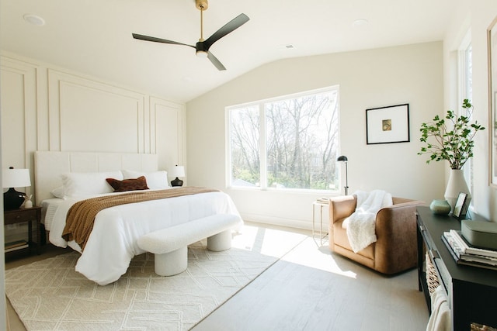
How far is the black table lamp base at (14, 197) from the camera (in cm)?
300.9
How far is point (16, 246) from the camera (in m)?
3.008
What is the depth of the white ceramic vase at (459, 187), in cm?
187.7
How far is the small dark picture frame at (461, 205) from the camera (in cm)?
172.1
